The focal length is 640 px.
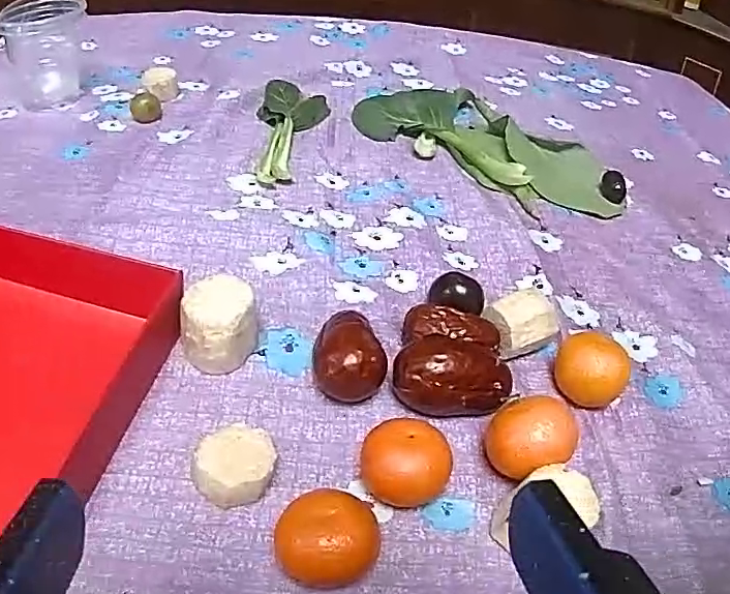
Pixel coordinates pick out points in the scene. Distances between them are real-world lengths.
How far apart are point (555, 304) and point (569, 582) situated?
0.860 ft

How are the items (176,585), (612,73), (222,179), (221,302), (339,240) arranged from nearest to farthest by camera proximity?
(176,585), (221,302), (339,240), (222,179), (612,73)

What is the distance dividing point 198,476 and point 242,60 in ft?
1.517

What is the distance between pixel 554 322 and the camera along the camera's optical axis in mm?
298

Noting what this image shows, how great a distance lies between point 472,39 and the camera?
68.8cm

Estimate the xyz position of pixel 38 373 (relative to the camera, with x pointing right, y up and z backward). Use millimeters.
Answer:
(-142, -33, -250)

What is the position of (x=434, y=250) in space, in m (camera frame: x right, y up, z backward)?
(0.039, 0.026, -0.355)

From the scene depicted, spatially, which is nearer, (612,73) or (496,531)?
(496,531)

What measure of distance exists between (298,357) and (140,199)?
159mm

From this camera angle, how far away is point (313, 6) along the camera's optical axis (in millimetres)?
1265

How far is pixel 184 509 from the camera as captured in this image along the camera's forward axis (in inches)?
8.55

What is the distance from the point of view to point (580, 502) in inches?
8.46

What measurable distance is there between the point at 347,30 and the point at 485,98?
0.633 feet

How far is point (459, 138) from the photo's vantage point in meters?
0.455

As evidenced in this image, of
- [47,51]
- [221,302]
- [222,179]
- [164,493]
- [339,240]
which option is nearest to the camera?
[164,493]

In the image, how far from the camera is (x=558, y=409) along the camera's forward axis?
0.239 m

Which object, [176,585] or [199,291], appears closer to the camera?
[176,585]

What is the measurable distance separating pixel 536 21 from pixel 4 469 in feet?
4.695

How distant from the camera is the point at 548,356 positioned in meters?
0.305

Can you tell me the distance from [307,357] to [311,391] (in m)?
0.020

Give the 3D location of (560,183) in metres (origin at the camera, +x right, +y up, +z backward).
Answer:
(0.144, 0.082, -0.446)

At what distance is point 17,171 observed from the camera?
1.262 feet

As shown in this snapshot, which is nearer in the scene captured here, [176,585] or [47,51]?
[176,585]
